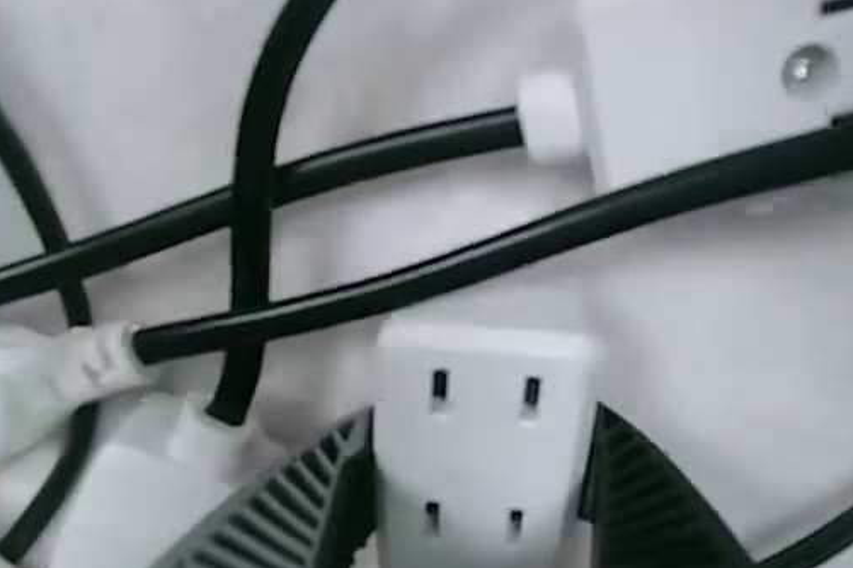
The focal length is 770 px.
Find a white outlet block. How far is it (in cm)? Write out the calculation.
Pixel: (480, 471)
Endpoints: (377, 460), (583, 471)
Span in pixels = sqrt((583 - 377)^2 + (471 - 460)^2) = 206 px
True span ≈ 2.8 cm
Distance = focal length * true span / span in pixels = 770 * 2.8 / 206 = 10.5 cm
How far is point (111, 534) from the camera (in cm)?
11.3
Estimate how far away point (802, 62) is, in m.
0.09
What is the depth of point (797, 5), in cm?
8.3
